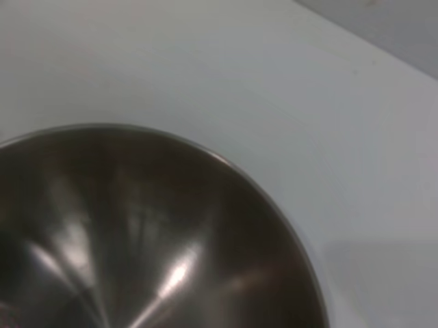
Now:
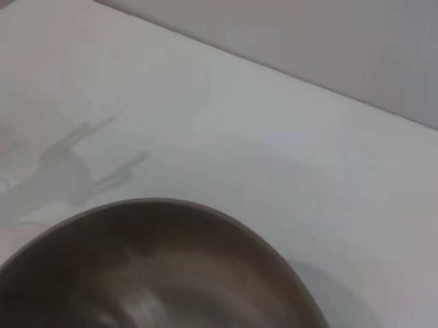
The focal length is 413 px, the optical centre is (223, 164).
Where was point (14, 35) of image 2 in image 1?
out of view
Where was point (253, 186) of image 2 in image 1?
[131, 51]
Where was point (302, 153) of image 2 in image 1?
[184, 22]
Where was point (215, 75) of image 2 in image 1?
out of view
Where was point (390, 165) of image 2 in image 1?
[267, 42]
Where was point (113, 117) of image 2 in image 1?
out of view
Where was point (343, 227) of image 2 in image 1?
[218, 97]
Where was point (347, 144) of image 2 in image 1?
[229, 17]
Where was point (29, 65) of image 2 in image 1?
out of view
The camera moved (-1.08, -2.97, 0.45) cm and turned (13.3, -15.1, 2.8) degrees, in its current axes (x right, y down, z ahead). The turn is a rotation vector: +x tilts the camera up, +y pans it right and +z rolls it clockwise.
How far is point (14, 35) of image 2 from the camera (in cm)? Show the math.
Same point in image 1: out of view, so can't triangulate
Depth ~ 55.4 cm
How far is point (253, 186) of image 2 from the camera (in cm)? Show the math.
Same point in image 1: (131, 51)
Lens distortion: small
With the camera's turn undone = (131, 51) rotated by (-13.3, 15.1, -2.8) degrees = (240, 153)
Parallax in y = 153 - 186 = -33 px
Pixels from centre = 153 - 164 = -11 px
Depth = (focal length * move down - pixels from centre * move ahead) / parallax = (413 * (-2.97) - (-11) * 0.45) / (-33) = (-1226.61 - (-4.95)) / (-33) = -1221.66 / (-33) = 37.0 cm
